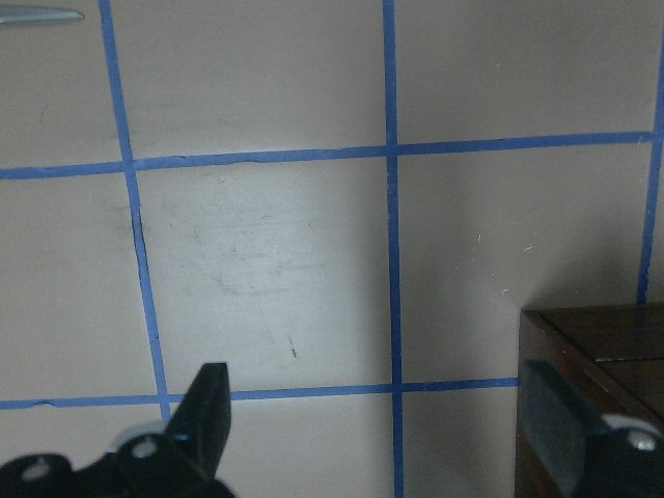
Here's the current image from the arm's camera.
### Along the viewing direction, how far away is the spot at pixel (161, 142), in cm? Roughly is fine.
43 centimeters

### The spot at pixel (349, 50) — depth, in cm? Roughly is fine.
41 centimeters

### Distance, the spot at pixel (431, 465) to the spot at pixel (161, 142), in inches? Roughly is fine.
17 inches

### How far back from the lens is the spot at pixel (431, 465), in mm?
514 millimeters

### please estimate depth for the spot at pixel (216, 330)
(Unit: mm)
475 millimeters

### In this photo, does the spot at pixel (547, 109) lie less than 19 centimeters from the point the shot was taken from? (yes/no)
no

